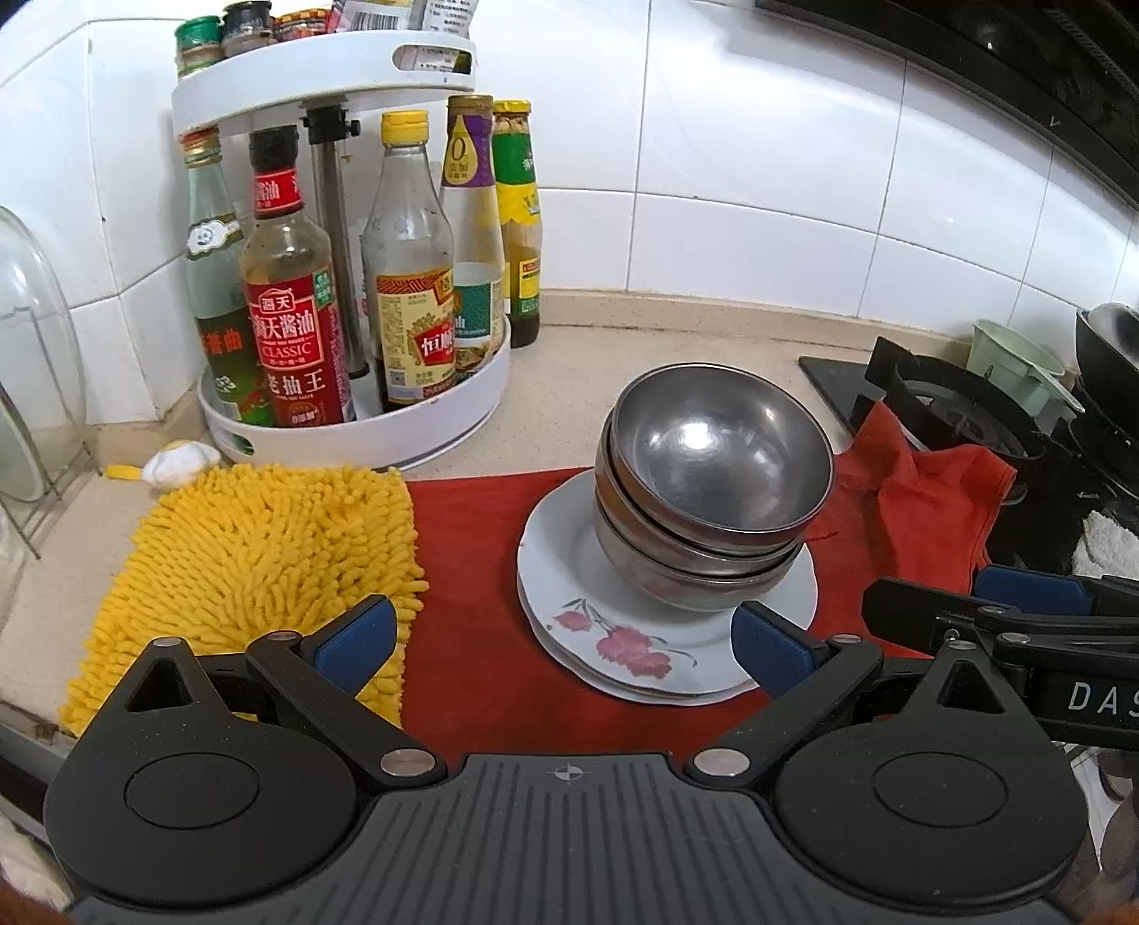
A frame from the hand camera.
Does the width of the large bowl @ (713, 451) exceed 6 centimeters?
yep

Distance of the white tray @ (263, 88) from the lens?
about 21.4 centimeters

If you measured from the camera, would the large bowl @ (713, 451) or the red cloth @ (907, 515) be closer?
the large bowl

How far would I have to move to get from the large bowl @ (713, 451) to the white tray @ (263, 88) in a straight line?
about 34.3 centimeters

